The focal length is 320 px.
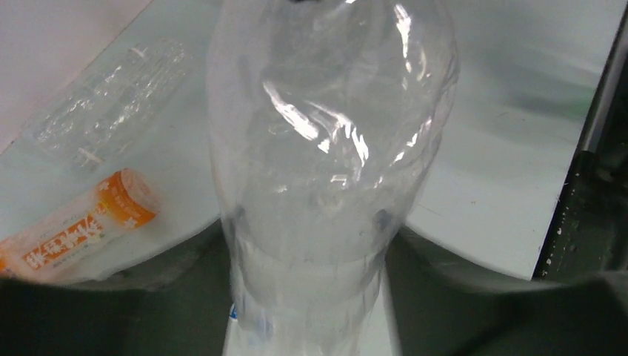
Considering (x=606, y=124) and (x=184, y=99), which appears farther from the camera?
(x=184, y=99)

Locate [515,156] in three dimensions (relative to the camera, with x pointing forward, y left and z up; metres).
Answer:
(0.346, -0.219, 0.024)

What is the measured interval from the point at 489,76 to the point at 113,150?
0.495 m

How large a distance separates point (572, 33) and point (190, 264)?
20.46 inches

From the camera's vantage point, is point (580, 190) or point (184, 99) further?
point (184, 99)

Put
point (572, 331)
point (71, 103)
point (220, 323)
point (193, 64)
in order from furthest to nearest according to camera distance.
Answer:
point (193, 64)
point (71, 103)
point (220, 323)
point (572, 331)

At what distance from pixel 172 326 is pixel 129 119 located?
1.400 feet

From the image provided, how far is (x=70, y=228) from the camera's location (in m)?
0.338

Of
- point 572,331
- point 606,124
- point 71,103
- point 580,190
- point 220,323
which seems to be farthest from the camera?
point 71,103

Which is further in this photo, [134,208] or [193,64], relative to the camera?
[193,64]

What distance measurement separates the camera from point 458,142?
0.364m

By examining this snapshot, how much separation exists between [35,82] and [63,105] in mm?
157

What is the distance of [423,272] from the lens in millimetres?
85

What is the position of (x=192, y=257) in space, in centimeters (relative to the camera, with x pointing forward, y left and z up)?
(9.0, 3.5, -2.2)

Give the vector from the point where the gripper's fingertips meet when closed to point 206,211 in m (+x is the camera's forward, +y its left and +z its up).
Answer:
(0.232, 0.130, -0.022)

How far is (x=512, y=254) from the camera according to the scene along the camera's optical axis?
306 mm

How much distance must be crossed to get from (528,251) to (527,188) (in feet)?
0.220

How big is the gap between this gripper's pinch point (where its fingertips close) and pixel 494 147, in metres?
0.293

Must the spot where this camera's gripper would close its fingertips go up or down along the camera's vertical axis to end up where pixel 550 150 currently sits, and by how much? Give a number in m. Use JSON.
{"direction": "up", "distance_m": 0.048}

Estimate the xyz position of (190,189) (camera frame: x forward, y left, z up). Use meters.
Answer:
(0.398, 0.158, -0.013)

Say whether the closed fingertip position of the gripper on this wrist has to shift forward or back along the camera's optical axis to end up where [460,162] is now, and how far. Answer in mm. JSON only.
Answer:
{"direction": "forward", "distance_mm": 205}

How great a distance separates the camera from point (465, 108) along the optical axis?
14.99 inches

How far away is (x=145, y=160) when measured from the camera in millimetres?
430

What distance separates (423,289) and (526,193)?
30.8cm

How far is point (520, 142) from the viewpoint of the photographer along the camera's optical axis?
0.352 m

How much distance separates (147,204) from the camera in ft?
1.193

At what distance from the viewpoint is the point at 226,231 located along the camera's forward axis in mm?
119
